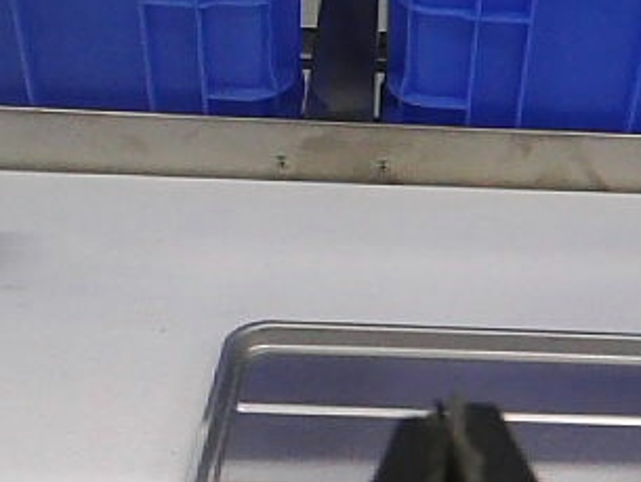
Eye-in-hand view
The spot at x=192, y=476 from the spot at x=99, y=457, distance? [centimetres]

Roughly 3.9 centimetres in a straight line.

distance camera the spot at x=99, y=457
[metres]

Looks like 0.392 metres.

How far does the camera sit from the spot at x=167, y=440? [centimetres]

Estimated at 39.9 centimetres.

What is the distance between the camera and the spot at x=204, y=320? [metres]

About 0.468 metres from the camera.

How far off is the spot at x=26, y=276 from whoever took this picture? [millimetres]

501 millimetres.

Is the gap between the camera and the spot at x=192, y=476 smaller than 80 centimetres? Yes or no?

yes

